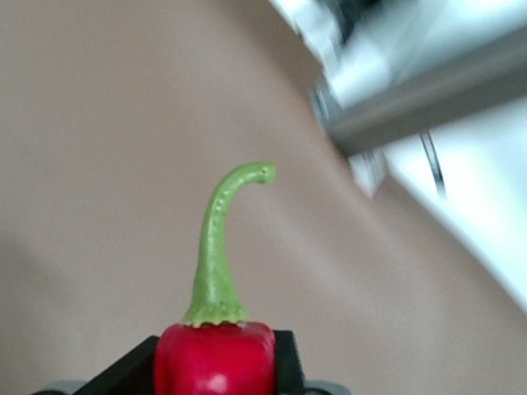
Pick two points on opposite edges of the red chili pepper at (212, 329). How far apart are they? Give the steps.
Physical size ≈ 2.8 cm
Opposite edges: (168, 329), (269, 329)
Apparent size = 269 - 168 = 101 px
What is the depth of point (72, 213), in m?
0.260
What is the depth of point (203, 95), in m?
0.315
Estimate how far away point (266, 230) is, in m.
0.319
